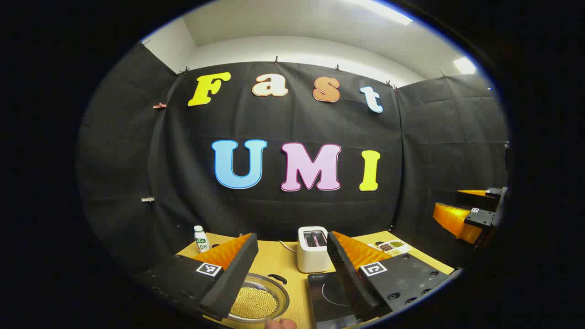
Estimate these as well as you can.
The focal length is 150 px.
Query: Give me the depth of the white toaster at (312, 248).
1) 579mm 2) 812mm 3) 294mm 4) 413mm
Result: 4) 413mm
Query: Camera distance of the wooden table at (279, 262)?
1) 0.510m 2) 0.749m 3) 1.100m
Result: 1) 0.510m
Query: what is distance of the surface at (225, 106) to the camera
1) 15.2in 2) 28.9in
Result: 2) 28.9in
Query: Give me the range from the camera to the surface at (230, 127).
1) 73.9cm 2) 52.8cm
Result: 1) 73.9cm
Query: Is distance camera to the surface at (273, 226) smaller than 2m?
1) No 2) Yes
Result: 2) Yes
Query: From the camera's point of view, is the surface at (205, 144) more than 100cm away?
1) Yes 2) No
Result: 2) No
